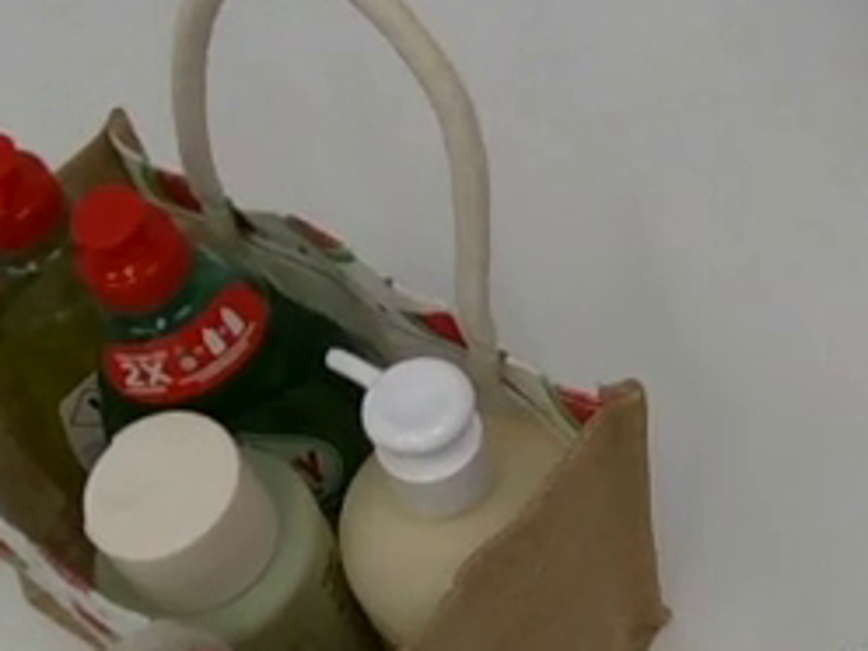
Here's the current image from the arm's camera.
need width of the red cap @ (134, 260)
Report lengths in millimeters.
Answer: Roughly 31 millimeters.
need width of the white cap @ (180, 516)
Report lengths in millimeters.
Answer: Roughly 56 millimeters.
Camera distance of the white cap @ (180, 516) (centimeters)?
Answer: Looks like 36.6 centimeters.
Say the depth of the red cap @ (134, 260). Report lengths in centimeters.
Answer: Maybe 36.6 centimeters.
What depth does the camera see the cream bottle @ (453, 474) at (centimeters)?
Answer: Depth: 36.7 centimeters.
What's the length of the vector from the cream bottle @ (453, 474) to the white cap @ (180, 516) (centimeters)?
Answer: It comes to 7.4 centimeters.
